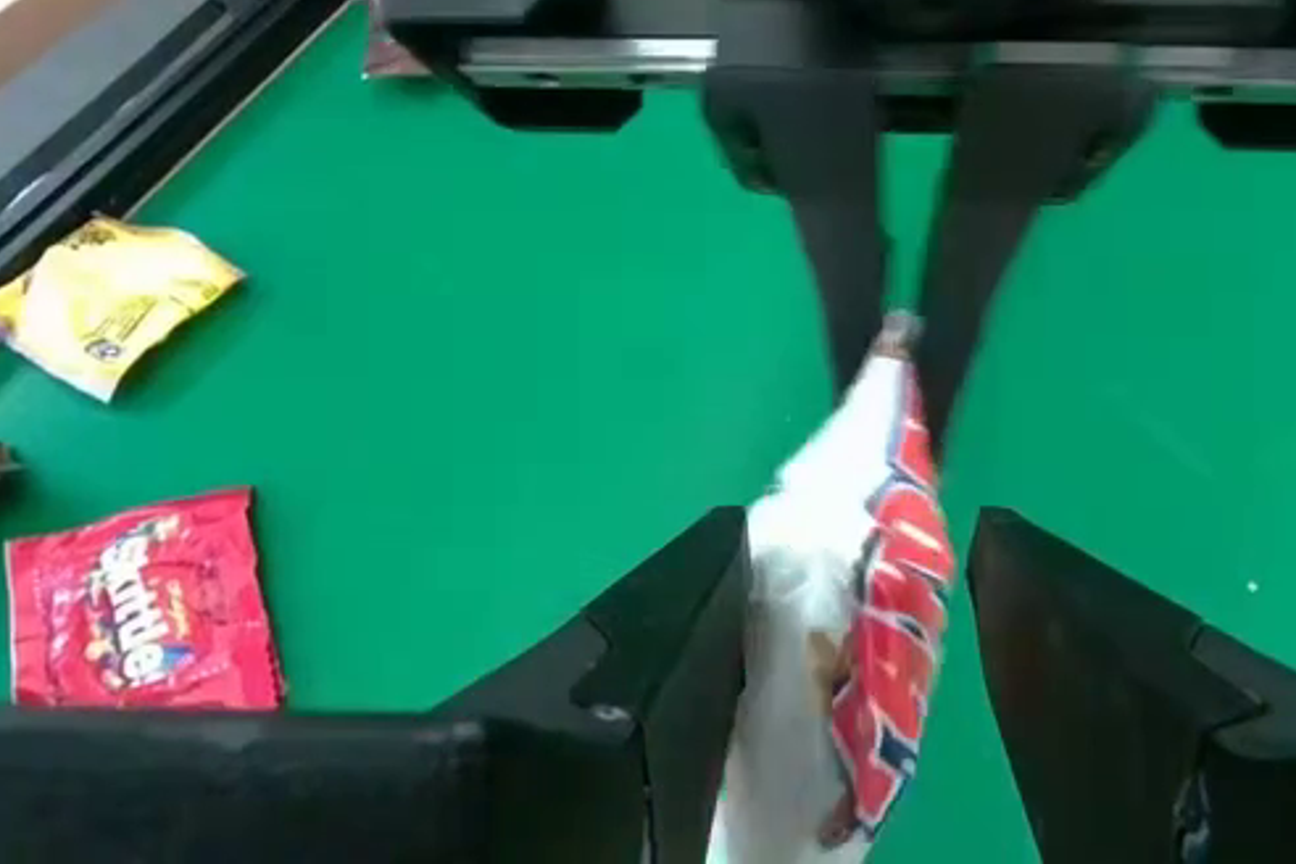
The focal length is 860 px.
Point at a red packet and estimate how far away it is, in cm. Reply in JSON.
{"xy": [143, 630], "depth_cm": 26.4}
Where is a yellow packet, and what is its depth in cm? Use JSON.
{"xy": [125, 280], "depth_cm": 33.2}
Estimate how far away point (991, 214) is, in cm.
14.1
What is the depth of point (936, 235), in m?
0.142
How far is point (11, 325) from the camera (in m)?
0.322
